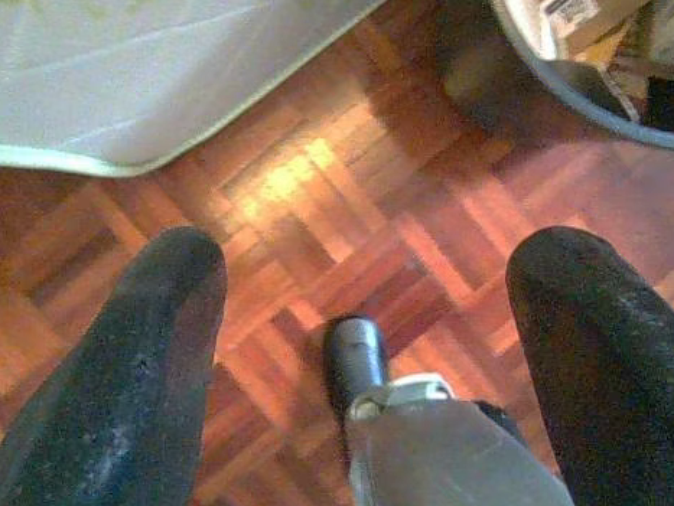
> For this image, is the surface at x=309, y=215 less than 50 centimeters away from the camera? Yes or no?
no
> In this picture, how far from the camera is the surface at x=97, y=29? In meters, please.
0.29
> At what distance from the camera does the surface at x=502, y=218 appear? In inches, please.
26
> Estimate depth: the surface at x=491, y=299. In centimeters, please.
67
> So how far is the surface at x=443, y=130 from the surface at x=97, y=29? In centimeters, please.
43
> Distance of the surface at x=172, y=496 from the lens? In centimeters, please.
7
